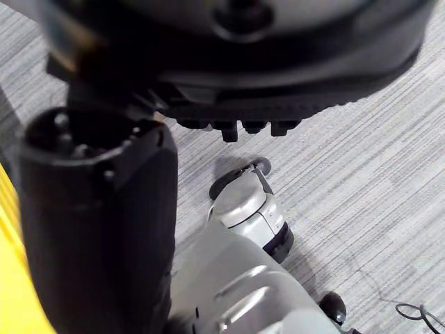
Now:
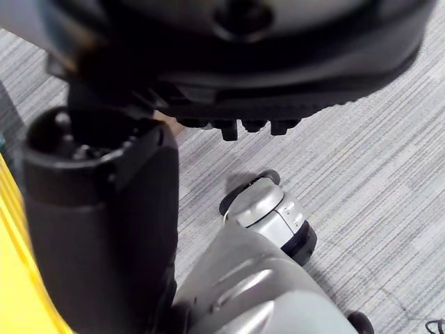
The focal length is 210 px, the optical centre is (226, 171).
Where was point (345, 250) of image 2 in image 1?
[327, 236]
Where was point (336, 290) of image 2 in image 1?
[315, 272]
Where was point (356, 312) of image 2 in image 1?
[331, 293]
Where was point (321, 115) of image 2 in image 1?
hidden
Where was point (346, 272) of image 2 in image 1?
[325, 257]
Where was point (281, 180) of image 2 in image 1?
[271, 168]
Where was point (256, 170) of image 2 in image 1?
[249, 157]
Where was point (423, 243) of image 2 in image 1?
[397, 234]
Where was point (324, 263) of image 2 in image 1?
[305, 248]
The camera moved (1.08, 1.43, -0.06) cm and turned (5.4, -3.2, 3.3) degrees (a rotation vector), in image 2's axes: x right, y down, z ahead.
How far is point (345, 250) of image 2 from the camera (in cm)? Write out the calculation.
In image 1: (327, 236)
Lens distortion: small
Corrected for the turn = (327, 236) rotated by (-5.4, 3.2, -3.3) degrees = (350, 254)
Shift in x = 350 - 345 = 5 px, too small to triangulate
Depth ~ 58.2 cm
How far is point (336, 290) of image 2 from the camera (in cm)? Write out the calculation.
In image 1: (315, 272)
Lens distortion: small
Corrected for the turn = (315, 272) rotated by (-5.4, 3.2, -3.3) degrees = (341, 295)
Shift in x = 341 - 336 = 5 px, too small to triangulate
Depth ~ 57.9 cm
